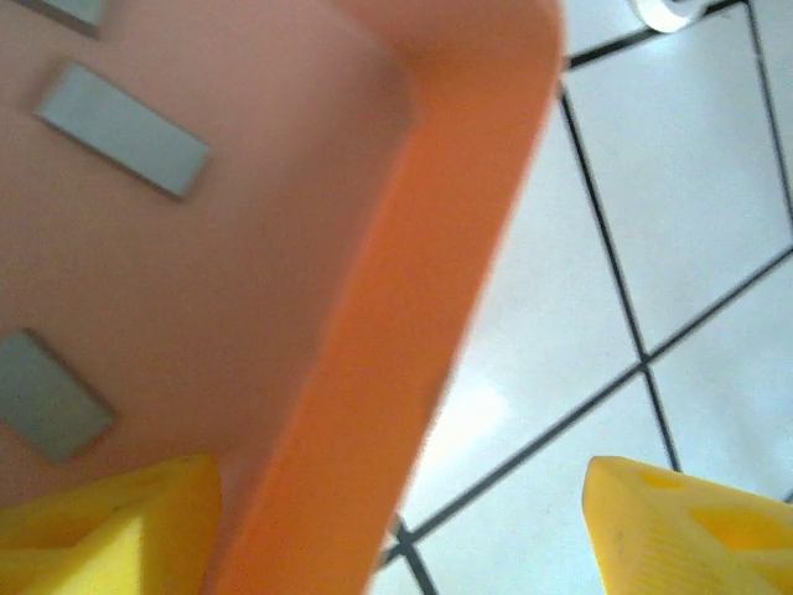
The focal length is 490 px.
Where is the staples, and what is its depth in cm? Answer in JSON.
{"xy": [120, 132], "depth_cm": 9.4}
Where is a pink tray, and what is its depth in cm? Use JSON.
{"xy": [421, 284], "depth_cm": 9.8}
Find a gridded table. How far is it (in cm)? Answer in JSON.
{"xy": [694, 247], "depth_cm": 17.5}
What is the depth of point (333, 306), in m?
0.117
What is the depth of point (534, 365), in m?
0.147
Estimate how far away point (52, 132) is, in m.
0.092
